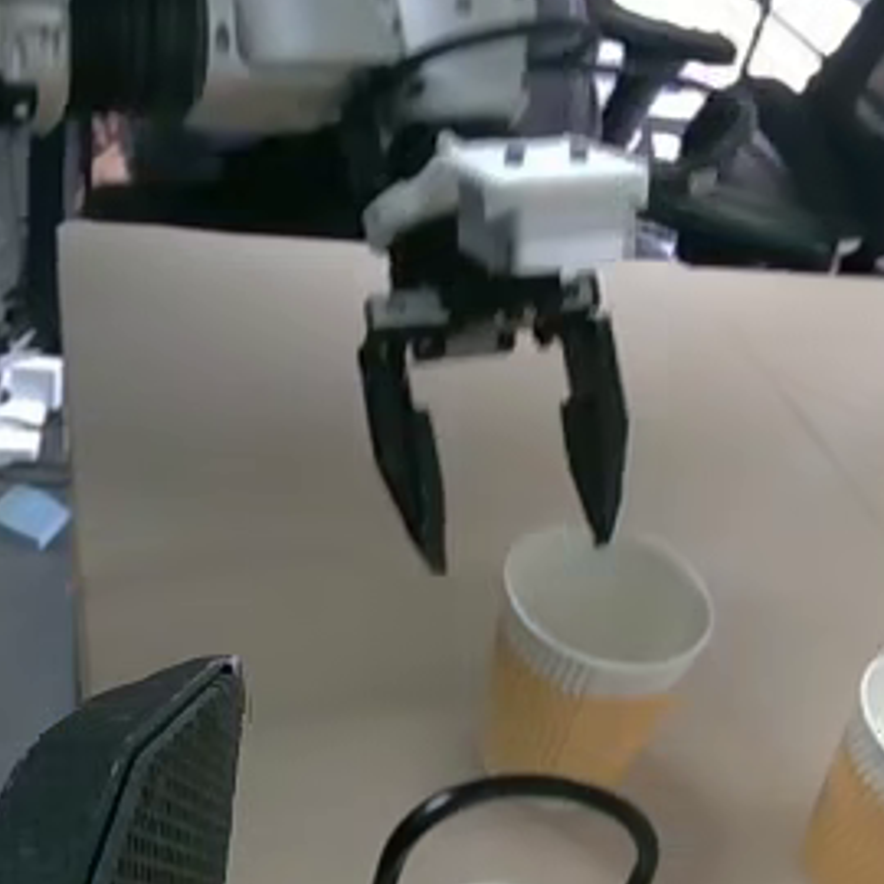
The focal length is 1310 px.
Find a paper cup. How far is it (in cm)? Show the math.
Position in the image: (594, 669)
Opposite edges: (497, 646), (685, 671)
Apparent size = sqrt((685 - 497)^2 + (671 - 646)^2) = 190 px
Actual size ≈ 6.1 cm
Distance from the camera = focal length * actual size / apparent size = 1310 * 6.1 / 190 = 42.1 cm
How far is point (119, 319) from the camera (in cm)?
66.1
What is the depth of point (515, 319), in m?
0.42
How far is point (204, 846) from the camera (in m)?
0.09
